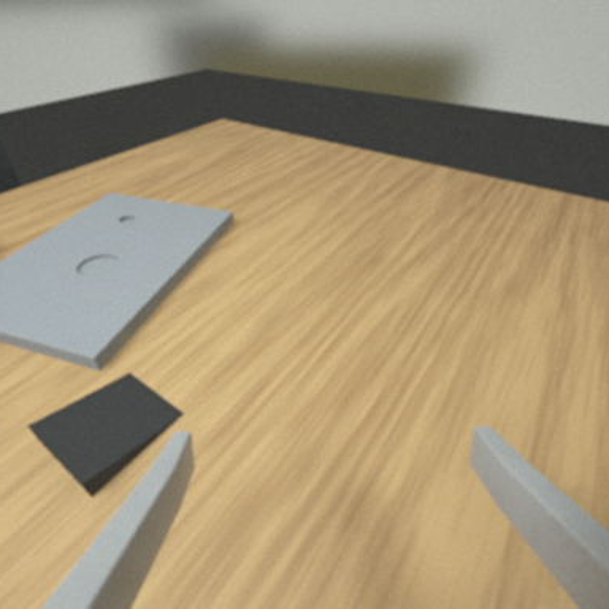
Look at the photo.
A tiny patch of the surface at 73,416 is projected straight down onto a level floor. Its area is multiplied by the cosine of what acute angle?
13°

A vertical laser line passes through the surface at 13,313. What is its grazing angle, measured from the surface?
90°

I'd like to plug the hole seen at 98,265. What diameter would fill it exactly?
3 centimeters

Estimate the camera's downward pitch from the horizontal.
40°

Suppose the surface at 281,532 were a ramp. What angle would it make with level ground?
0°

